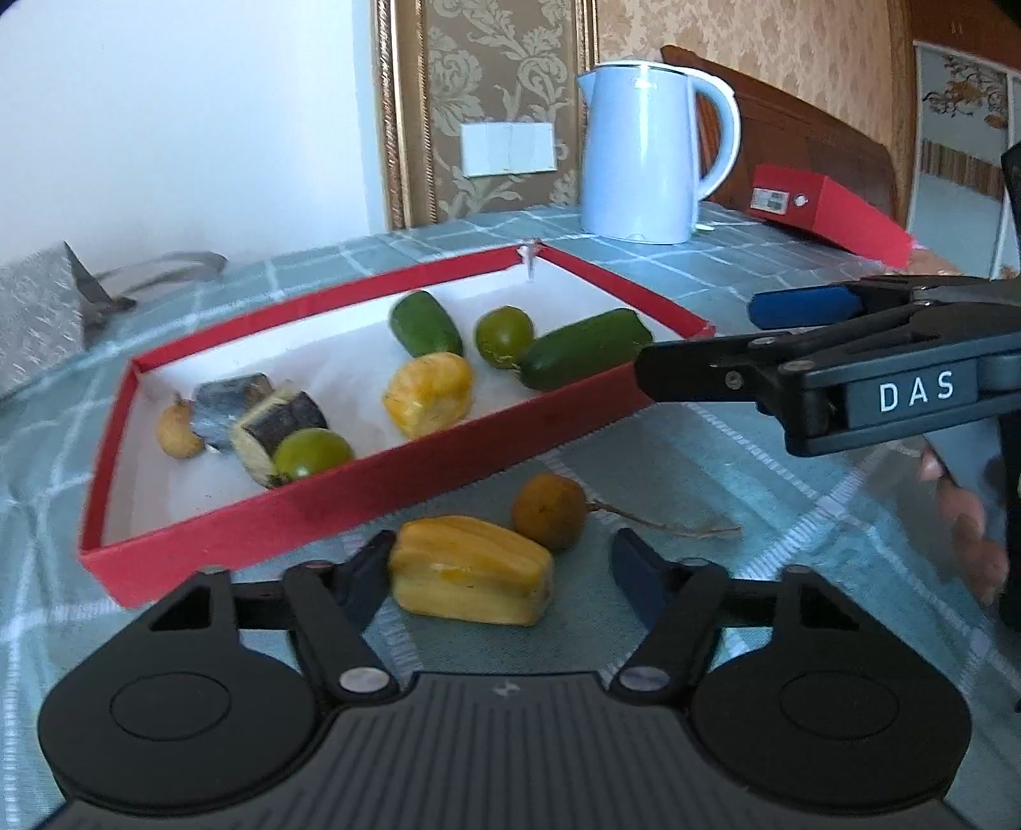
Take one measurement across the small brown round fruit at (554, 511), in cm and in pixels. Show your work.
Actual span ≈ 2.6 cm
Edges: (519, 491), (583, 527)
Span in pixels = √((583 − 519)² + (527 − 491)²) = 73 px
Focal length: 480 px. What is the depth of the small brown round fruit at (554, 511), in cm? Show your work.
Depth = focal length × actual span / span in pixels = 480 × 2.6 / 73 = 17.1 cm
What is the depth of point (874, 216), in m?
0.548
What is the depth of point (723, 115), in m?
0.457
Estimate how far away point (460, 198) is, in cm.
69.6
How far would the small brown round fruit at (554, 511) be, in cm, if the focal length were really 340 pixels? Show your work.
Depth = focal length × actual span / span in pixels = 340 × 2.6 / 73 = 12.1 cm
